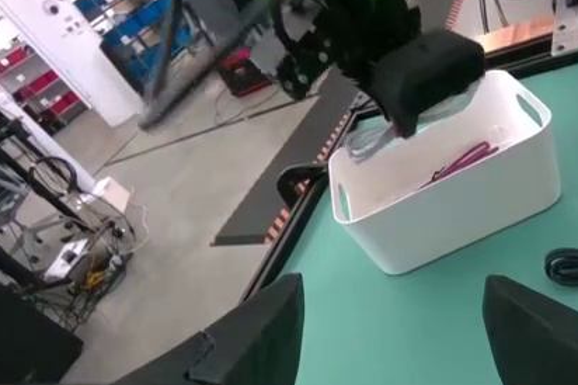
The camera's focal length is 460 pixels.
**Question:** Determine whether the bin near (448, 187) is within 20 cm of the end-effector fingertips. (Y/N)
**Answer:** N

